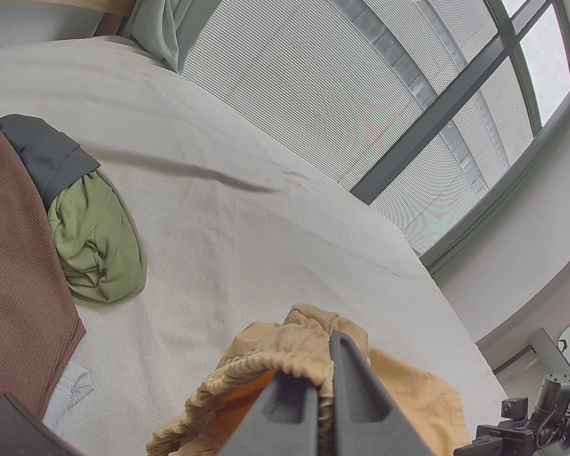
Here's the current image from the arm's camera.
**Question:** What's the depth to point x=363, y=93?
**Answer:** In this image, the depth of point x=363, y=93 is roughly 108.8 cm.

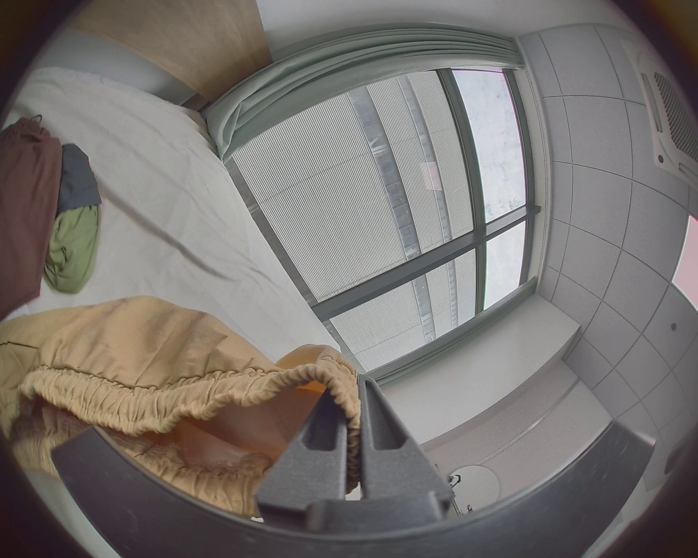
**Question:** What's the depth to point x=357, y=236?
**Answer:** In this image, the depth of point x=357, y=236 is roughly 131.7 cm.

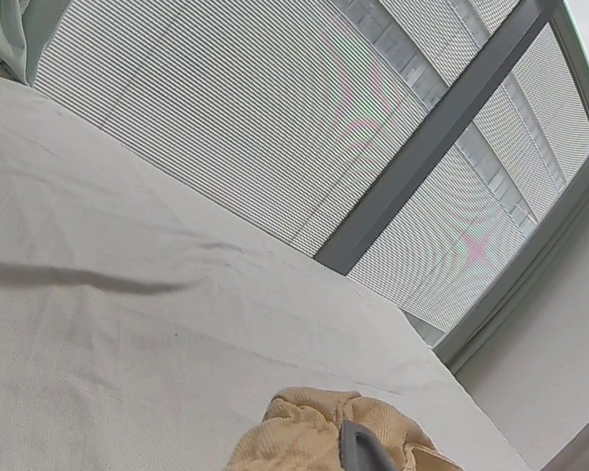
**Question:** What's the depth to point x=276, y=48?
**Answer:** In this image, the depth of point x=276, y=48 is roughly 111.3 cm.

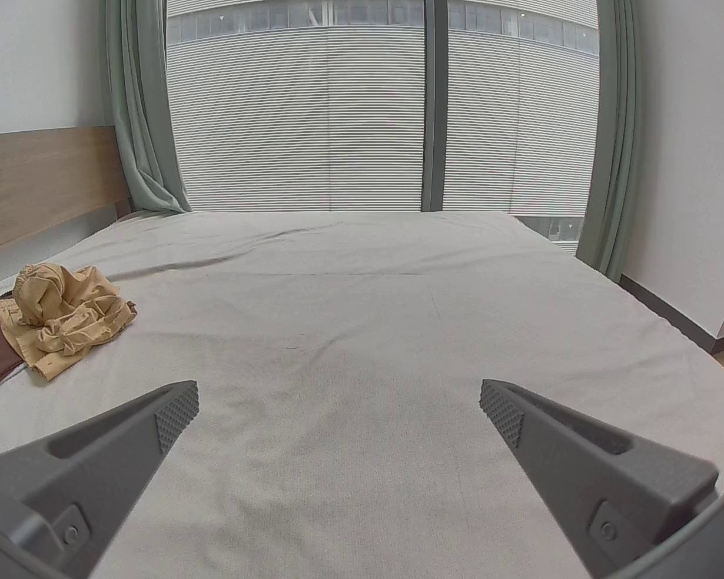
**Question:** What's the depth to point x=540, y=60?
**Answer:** In this image, the depth of point x=540, y=60 is roughly 112.6 cm.

